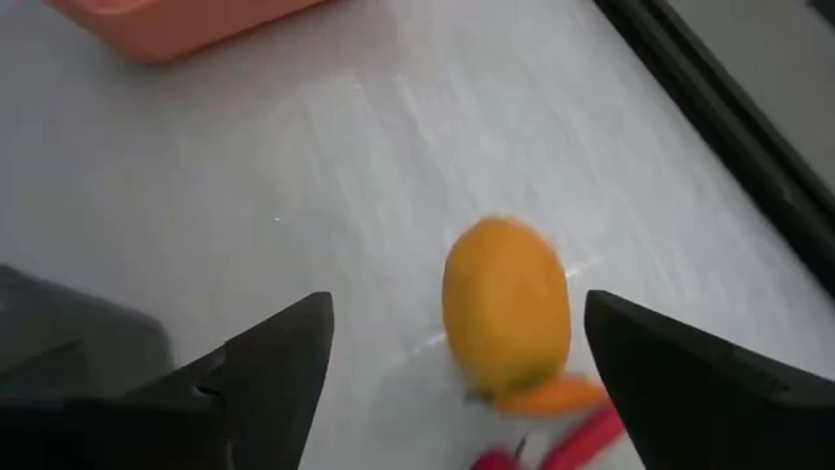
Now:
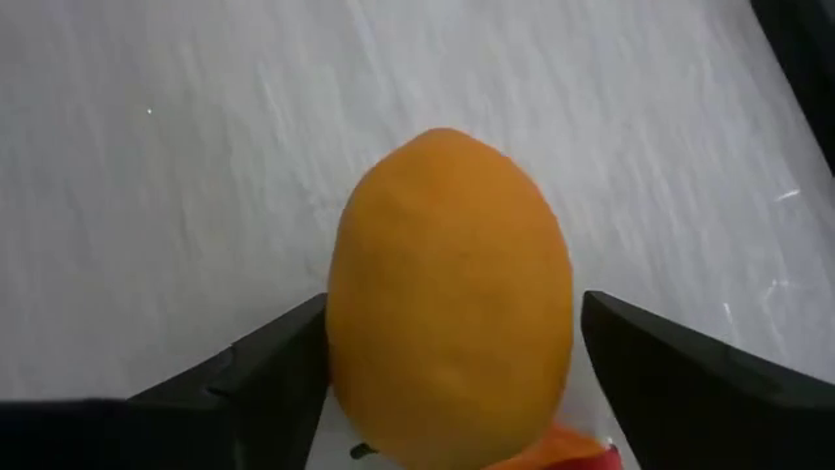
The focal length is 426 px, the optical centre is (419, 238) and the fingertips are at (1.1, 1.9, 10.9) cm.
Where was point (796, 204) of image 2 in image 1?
[737, 233]
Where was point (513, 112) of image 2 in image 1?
[540, 198]
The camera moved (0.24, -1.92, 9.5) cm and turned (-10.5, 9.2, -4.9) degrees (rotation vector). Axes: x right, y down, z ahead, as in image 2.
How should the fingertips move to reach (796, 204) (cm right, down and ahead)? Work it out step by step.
Match in image 1: (737, 233)
Lens distortion: small
Corrected for the turn = (737, 233) rotated by (10.5, -9.2, 4.9) degrees = (647, 181)
Disparity in x = 647 - 796 = -149 px
Pixels from centre = 647 - 419 = 228 px
Depth = (focal length * move right - pixels from centre * move ahead) / disparity = (426 * 0.24 - 228 * 9.5) / (-149) = (102.24 - 2166) / (-149) = -2063.76 / (-149) = 13.9 cm
Right of the camera ~ 12.5 cm
Down from the camera ~ -1.1 cm
Offset = (right, down, depth) - fingertips = (12.5, -1.1, 13.9) - (1.1, 1.9, 10.9) = (11.4, -3.0, 3.0) cm
If I closed now, would that point be between the fingertips? no
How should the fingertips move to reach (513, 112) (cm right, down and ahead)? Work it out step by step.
Match in image 1: (540, 198)
Lens distortion: small
Corrected for the turn = (540, 198) rotated by (10.5, -9.2, 4.9) degrees = (478, 127)
Disparity in x = 478 - 513 = -35 px
Pixels from centre = 478 - 419 = 59 px
Depth = (focal length * move right - pixels from centre * move ahead) / disparity = (426 * 0.24 - 59 * 9.5) / (-35) = (102.24 - 560.5) / (-35) = -458.26 / (-35) = 13.1 cm
Right of the camera = (x - centre x) * depth / focal length = (513 - 419) * 13.1 / 426 = 2.9 cm
Down from the camera = (y - centre y) * depth / focal length = (112 - 238) * 13.1 / 426 = -3.9 cm
Offset = (right, down, depth) - fingertips = (2.9, -3.9, 13.1) - (1.1, 1.9, 10.9) = (1.8, -5.8, 2.2) cm
If I closed now, would that point be between the fingertips? no
